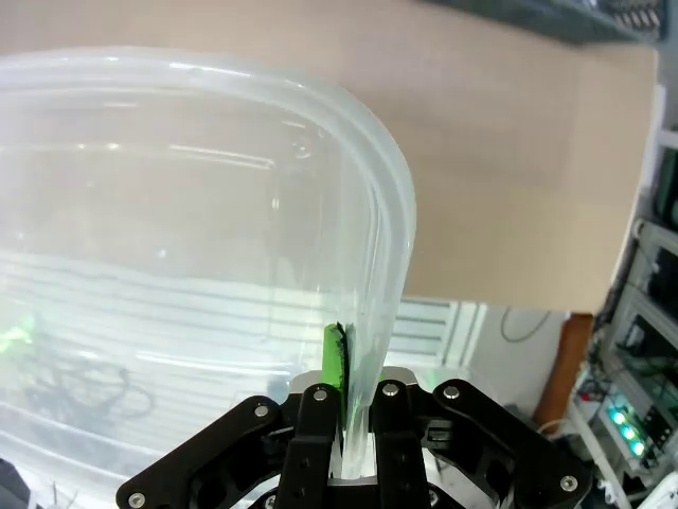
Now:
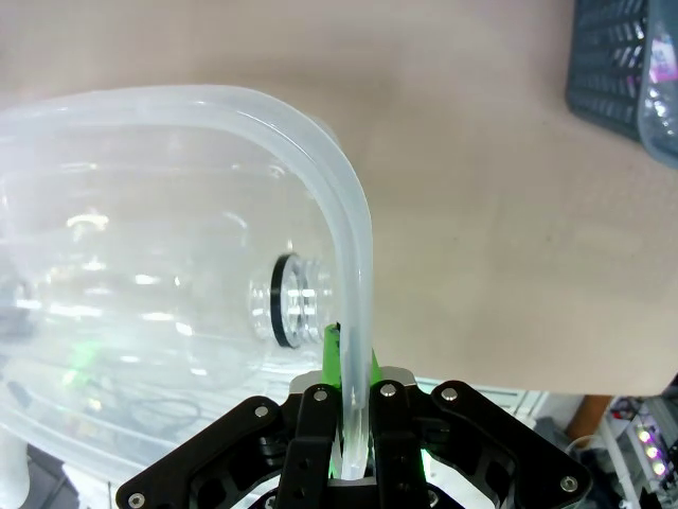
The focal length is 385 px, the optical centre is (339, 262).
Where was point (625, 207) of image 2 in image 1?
[487, 82]
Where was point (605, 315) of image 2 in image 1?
[495, 203]
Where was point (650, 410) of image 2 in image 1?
[620, 388]
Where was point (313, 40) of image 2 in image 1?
out of view
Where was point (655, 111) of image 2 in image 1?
out of view
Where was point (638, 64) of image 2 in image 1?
out of view
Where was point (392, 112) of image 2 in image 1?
[243, 20]
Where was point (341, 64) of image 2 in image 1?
out of view
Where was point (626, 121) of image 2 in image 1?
out of view
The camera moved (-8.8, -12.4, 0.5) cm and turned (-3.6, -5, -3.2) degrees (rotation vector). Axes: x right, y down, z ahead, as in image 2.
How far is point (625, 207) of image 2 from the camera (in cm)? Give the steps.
Match in image 1: (487, 82)
Lens distortion: too large to triangulate
Estimated depth ≈ 27.8 cm
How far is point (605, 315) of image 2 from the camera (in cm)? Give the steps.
Match in image 1: (495, 203)
Lens distortion: too large to triangulate
Estimated depth ≈ 32.9 cm
